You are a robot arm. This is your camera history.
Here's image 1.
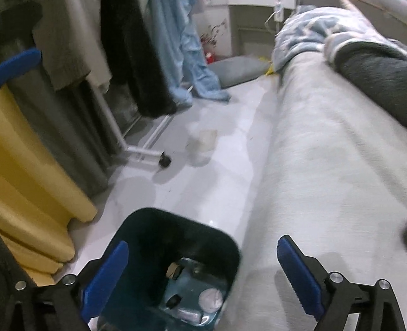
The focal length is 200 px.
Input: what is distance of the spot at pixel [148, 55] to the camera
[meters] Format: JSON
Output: {"answer_m": 0.400}
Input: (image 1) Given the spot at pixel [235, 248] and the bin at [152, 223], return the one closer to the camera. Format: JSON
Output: {"answer": "spot at pixel [235, 248]"}
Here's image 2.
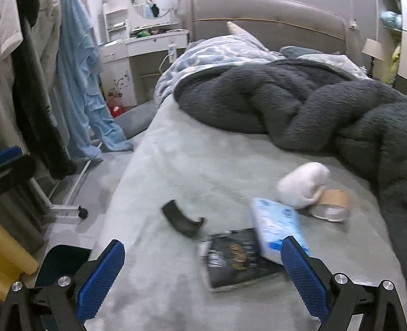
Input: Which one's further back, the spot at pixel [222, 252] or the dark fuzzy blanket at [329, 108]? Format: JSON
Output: {"answer": "dark fuzzy blanket at [329, 108]"}
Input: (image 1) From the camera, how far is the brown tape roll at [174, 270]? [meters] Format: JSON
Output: {"answer_m": 0.483}
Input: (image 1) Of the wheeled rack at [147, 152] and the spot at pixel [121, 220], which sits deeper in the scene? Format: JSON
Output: {"answer": "wheeled rack at [147, 152]"}
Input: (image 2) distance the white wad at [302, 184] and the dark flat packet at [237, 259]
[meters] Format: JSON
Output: {"answer_m": 0.102}
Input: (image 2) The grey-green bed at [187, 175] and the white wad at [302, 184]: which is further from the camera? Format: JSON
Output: {"answer": "grey-green bed"}
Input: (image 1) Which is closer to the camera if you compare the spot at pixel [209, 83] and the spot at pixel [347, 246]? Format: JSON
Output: {"answer": "spot at pixel [347, 246]"}
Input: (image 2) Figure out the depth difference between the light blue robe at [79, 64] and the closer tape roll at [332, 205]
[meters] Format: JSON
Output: {"answer_m": 0.571}
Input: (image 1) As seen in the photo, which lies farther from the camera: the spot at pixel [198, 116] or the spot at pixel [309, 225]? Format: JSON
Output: {"answer": "spot at pixel [198, 116]"}
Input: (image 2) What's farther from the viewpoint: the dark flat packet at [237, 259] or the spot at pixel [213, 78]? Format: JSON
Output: {"answer": "spot at pixel [213, 78]"}
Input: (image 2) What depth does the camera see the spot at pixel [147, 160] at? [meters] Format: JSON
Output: {"answer_m": 0.333}
